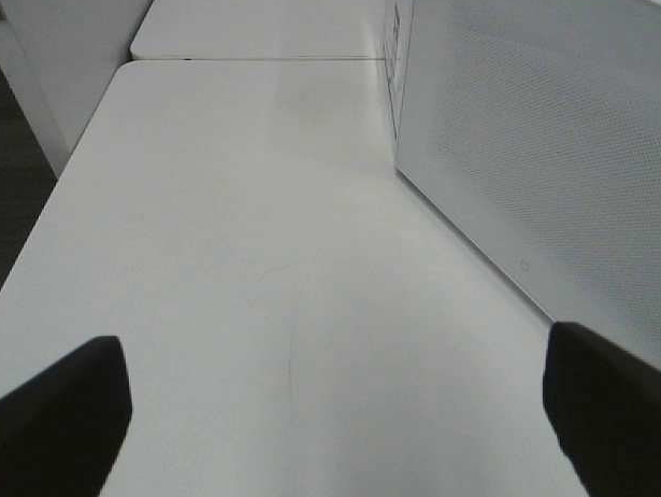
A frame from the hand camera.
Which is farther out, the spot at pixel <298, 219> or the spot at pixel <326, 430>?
spot at pixel <298, 219>
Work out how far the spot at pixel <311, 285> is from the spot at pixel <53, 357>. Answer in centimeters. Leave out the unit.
20.7
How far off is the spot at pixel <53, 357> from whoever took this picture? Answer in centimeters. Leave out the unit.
41.5
